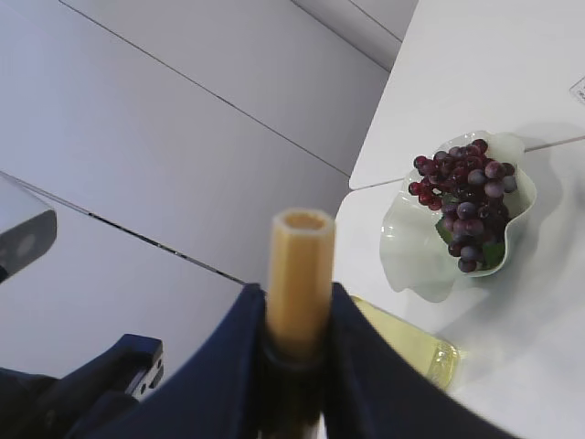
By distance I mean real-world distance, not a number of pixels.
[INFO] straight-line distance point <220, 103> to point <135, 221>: 37.7 cm.
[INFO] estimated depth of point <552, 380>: 38.8 cm.
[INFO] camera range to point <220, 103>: 119.4 cm.
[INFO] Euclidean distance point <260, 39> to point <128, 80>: 38.4 cm.
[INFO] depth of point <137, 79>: 111.3 cm.
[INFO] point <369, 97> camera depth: 142.8 cm.
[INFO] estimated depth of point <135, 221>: 108.2 cm.
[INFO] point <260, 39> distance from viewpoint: 126.8 cm.
